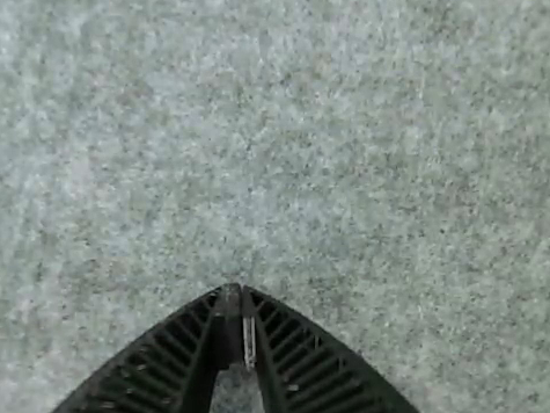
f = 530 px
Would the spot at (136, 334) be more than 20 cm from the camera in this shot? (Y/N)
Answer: N.
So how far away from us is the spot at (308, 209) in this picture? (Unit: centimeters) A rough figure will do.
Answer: 12 cm.
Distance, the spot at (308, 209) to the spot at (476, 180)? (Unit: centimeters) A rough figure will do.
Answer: 4 cm.
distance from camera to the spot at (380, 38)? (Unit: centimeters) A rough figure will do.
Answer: 12 cm.
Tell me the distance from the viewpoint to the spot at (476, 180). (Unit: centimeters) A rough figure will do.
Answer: 12 cm.
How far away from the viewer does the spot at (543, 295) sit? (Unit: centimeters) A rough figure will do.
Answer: 12 cm.
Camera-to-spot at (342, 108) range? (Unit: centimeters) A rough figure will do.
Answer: 12 cm.
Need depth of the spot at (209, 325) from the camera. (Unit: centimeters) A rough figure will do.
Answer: 10 cm.
